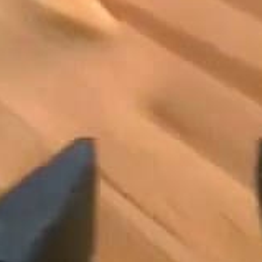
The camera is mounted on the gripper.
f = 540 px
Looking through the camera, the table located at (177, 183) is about 12.5in away.
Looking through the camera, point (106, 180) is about 13.1in away.
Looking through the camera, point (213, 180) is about 12.3in away.
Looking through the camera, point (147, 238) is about 12.5in away.
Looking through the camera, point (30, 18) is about 14.6in away.
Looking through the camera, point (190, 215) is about 12.3in away.
